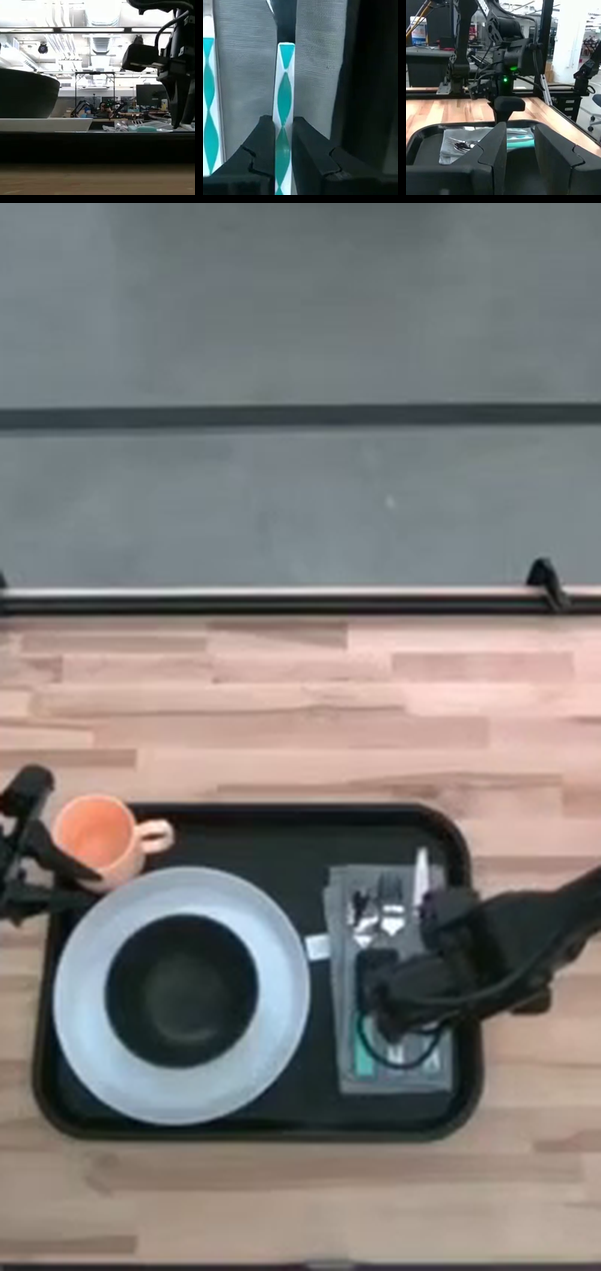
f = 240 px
Operator: Say whether pixel (x=204, y=17) is located less than 3.1 inches from the camera that shot this. Yes or no?
Robot: No.
Operator: I'm wondering how far pixel (x=307, y=154) is from pixel (x=351, y=73).
Robot: Approx. 2.0 inches.
Operator: Determine whether pixel (x=261, y=48) is positioned at a distance of less than 8.6 inches from the camera. Yes or no?
Robot: Yes.
Operator: What's the depth of pixel (x=307, y=154) in this frame?
Robot: Approx. 3.0 inches.
Operator: I'd like the distance from the camera to pixel (x=351, y=73).
Robot: Approx. 4.5 inches.
Operator: What is the depth value of pixel (x=267, y=88)?
Robot: Approx. 4.4 inches.
